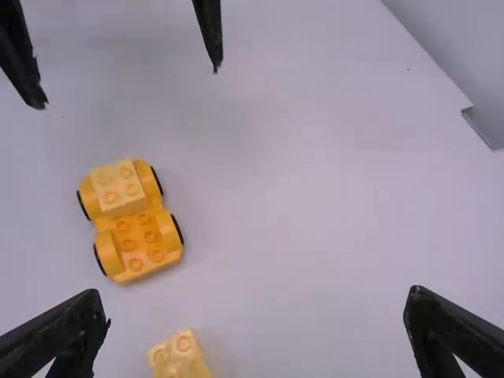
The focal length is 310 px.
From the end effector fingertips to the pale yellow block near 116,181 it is 17 cm.
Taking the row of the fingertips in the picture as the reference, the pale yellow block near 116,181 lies above it.
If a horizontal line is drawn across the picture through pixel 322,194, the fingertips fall below it.
